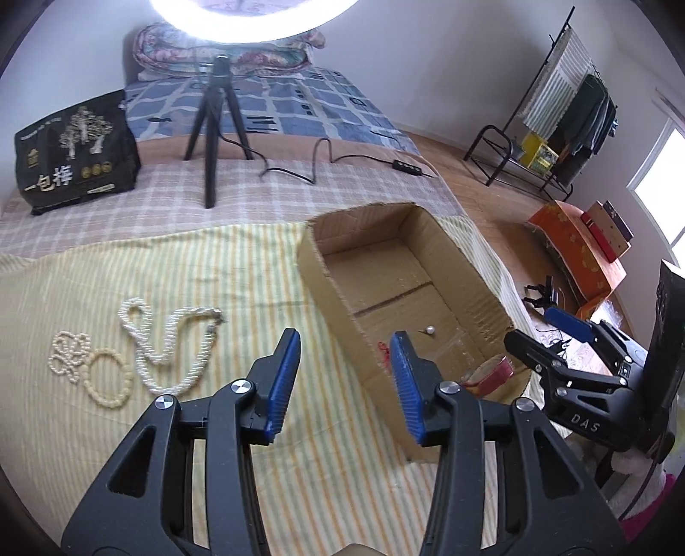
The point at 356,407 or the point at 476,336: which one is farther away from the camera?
The farther one is the point at 476,336.
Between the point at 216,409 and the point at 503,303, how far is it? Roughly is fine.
About 409 millimetres apart.
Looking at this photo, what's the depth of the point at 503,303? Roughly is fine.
The point at 503,303 sits about 356 millimetres away.
